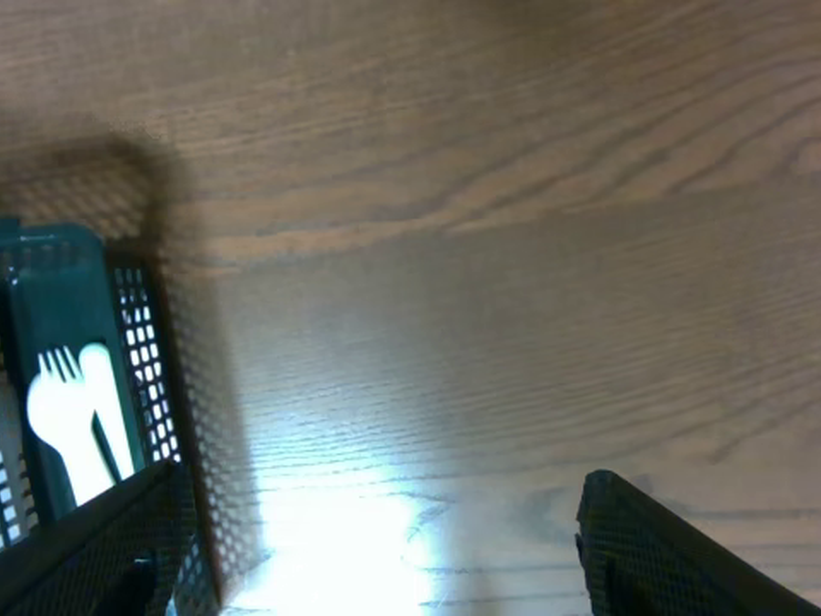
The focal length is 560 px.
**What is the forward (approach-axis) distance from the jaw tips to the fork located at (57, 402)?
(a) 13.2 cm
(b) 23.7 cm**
(b) 23.7 cm

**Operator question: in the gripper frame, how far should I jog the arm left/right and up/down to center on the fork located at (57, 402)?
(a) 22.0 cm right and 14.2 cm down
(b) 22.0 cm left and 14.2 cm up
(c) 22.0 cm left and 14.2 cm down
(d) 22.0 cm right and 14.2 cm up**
(c) 22.0 cm left and 14.2 cm down

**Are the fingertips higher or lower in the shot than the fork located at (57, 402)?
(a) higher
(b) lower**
(b) lower

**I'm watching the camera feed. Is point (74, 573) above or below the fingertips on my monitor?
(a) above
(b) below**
(b) below

